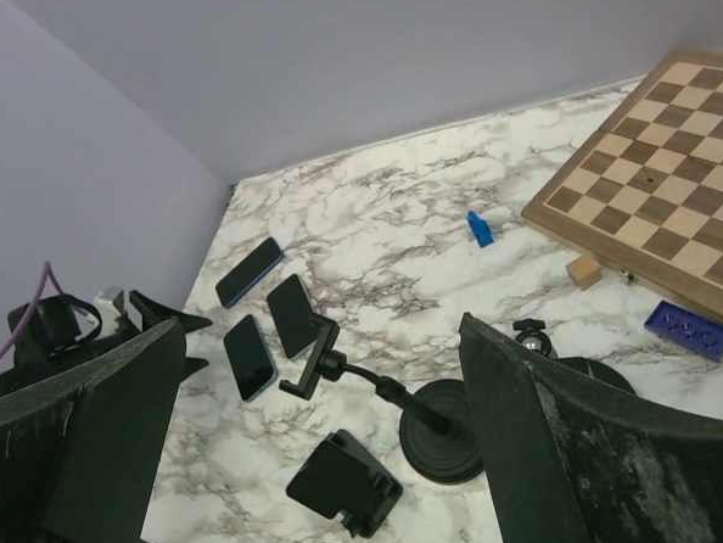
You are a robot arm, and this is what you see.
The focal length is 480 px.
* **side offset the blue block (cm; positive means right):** +33.2
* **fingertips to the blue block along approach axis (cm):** 15.7
